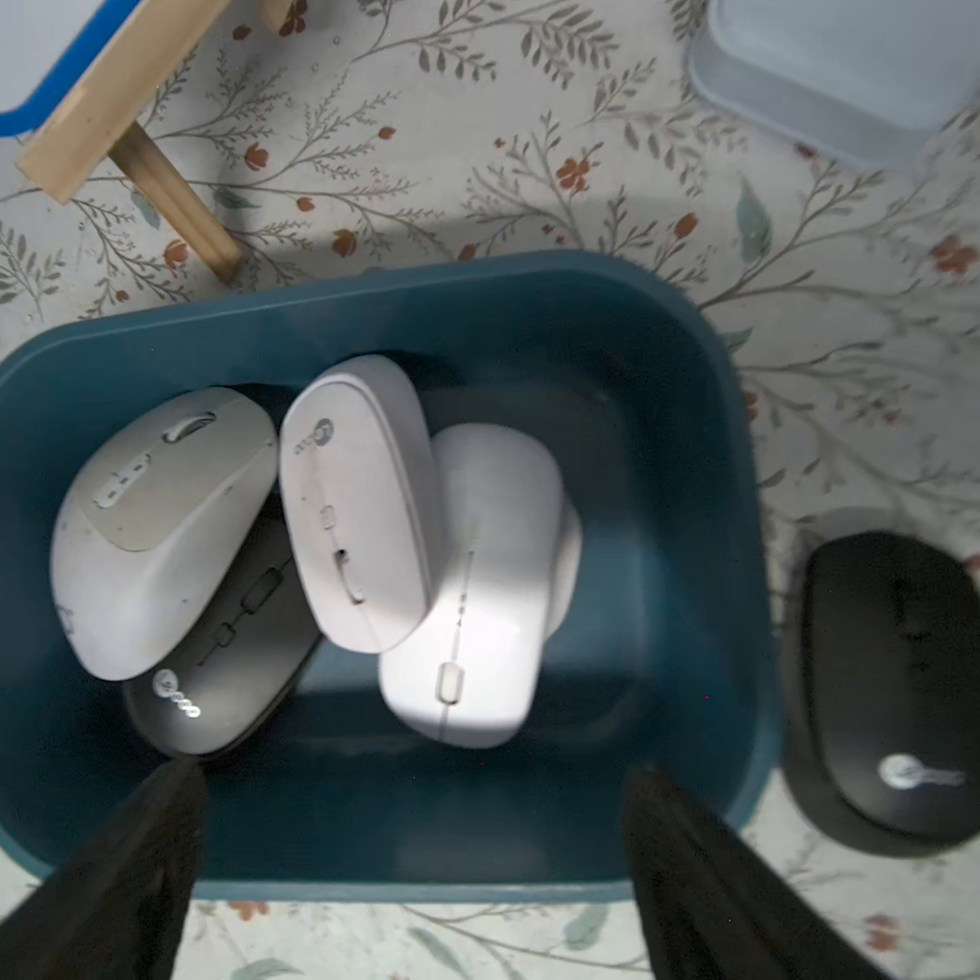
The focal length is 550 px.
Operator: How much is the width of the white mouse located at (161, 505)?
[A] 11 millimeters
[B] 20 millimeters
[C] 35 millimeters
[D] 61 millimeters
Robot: D
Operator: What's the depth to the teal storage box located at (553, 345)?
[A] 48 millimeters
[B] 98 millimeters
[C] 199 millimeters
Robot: C
